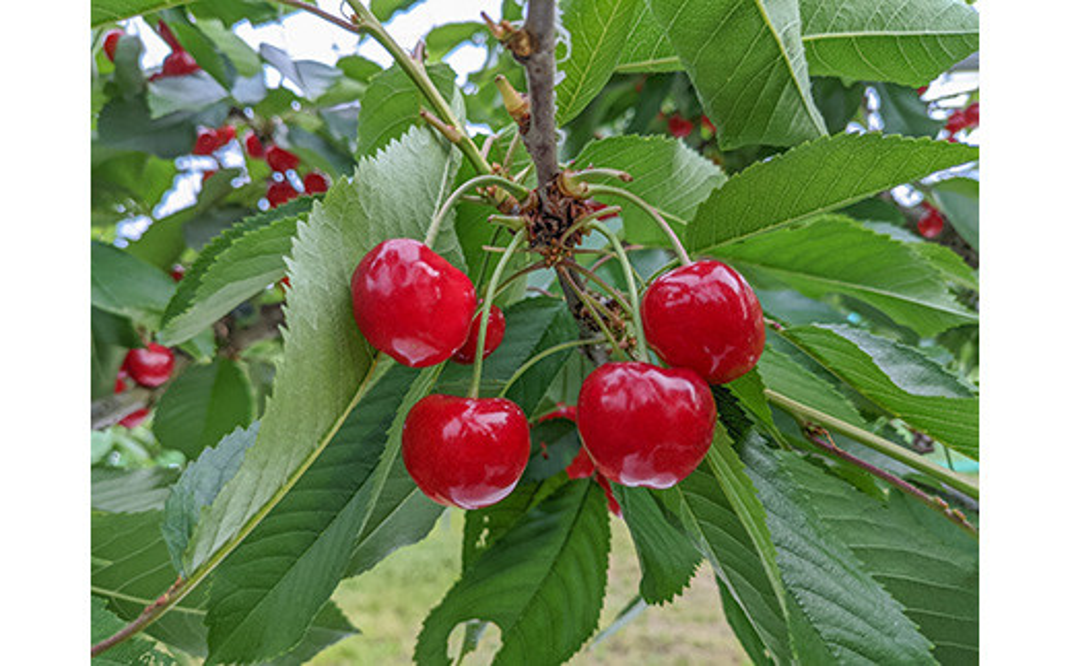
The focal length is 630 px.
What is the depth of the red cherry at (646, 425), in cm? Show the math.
Endpoints: (576, 423), (716, 423)
Physical span ≈ 2.7 cm
Span in the image = 716 - 576 = 140 px
Depth = focal length × physical span / span in the image = 630 × 2.7 / 140 = 12.2 cm
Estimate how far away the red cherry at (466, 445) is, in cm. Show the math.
Endpoints: (400, 451), (530, 451)
Physical span ≈ 2.6 cm
Span in the image = 530 - 400 = 130 px
Depth = focal length × physical span / span in the image = 630 × 2.6 / 130 = 12.6 cm
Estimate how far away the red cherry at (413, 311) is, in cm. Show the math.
Endpoints: (414, 239), (414, 368)
Physical span ≈ 2.4 cm
Span in the image = 368 - 239 = 129 px
Depth = focal length × physical span / span in the image = 630 × 2.4 / 129 = 11.7 cm
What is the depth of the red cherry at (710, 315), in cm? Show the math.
Endpoints: (640, 320), (765, 321)
Physical span ≈ 2.4 cm
Span in the image = √((765 - 640)² + (321 - 320)²) = 125 px
Depth = focal length × physical span / span in the image = 630 × 2.4 / 125 = 12.1 cm
